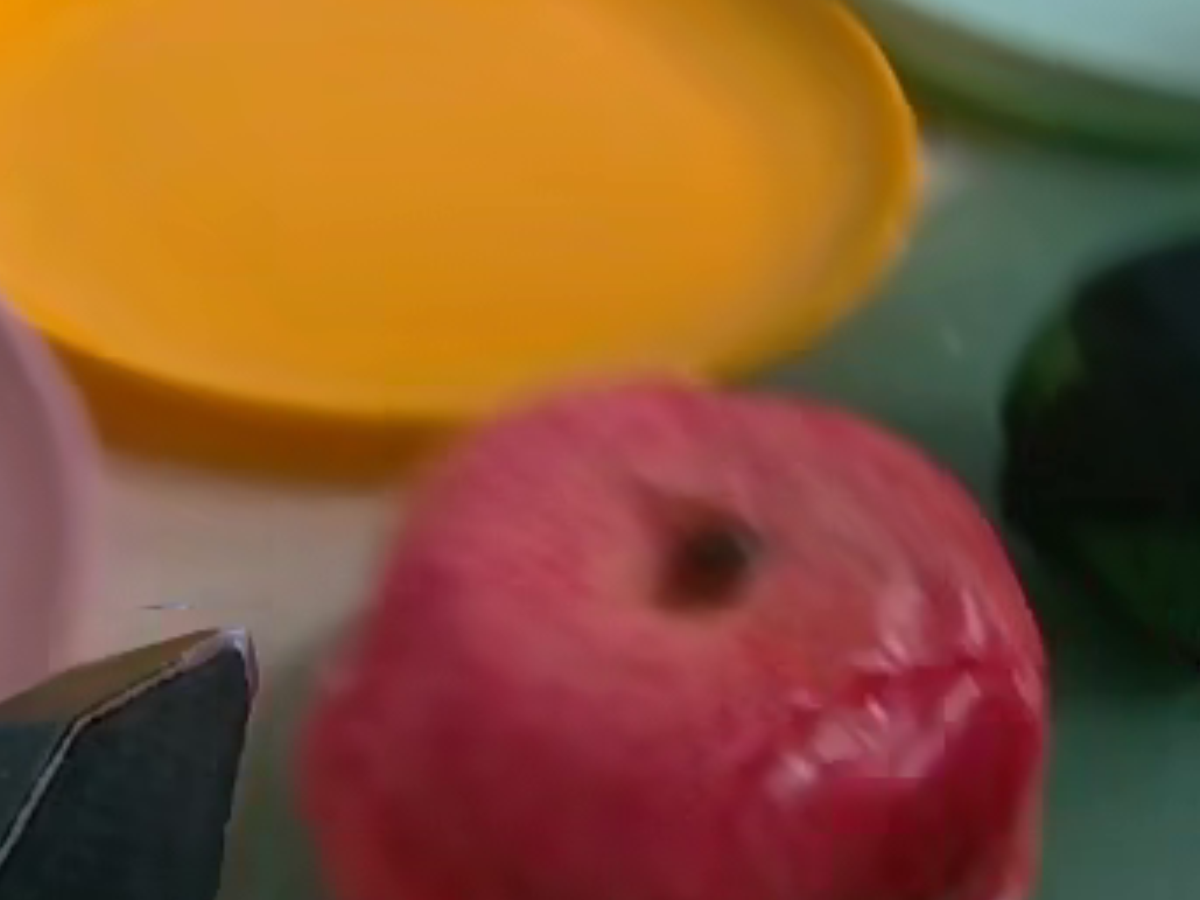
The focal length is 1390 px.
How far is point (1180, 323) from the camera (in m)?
0.18
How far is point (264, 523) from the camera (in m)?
0.21
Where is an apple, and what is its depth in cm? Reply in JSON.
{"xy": [676, 744], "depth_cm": 11.1}
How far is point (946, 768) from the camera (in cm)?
11.7
